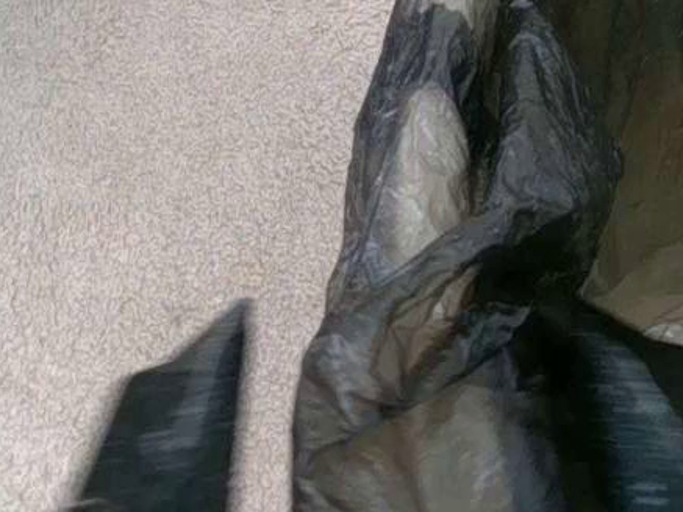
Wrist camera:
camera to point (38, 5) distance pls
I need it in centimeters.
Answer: about 47.1 cm
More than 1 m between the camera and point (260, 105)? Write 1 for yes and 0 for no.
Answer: 0
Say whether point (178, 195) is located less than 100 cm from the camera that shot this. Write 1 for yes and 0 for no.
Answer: 1
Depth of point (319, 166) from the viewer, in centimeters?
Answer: about 41.1 cm
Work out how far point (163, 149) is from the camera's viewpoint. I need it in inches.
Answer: about 16.7 in
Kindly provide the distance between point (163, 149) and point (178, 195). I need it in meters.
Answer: about 0.026 m
